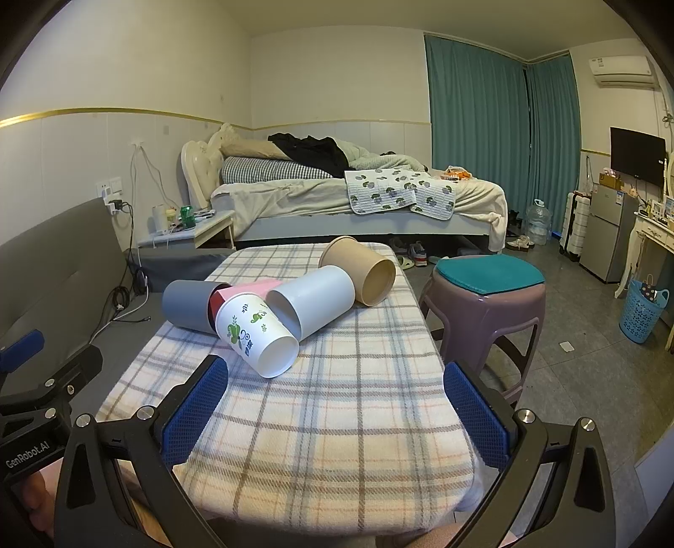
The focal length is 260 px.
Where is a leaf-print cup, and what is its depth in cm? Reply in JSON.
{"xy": [257, 335], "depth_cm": 24.0}
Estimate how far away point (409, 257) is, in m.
1.740
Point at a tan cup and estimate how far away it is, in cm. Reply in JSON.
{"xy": [360, 272], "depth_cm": 34.2}
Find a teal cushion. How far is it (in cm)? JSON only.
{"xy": [489, 287], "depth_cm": 49.7}
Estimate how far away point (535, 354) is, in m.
0.861
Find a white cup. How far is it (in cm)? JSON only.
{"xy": [314, 302], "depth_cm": 29.5}
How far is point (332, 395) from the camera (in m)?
0.235
